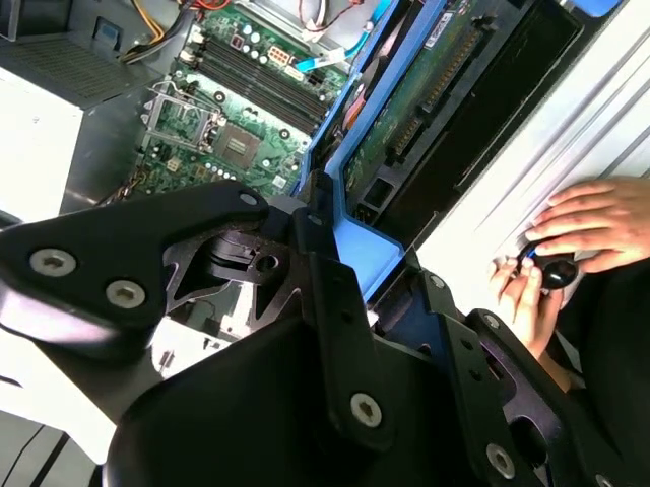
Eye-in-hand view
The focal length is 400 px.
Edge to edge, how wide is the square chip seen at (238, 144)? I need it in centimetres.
4.0
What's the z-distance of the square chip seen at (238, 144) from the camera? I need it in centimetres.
42.8
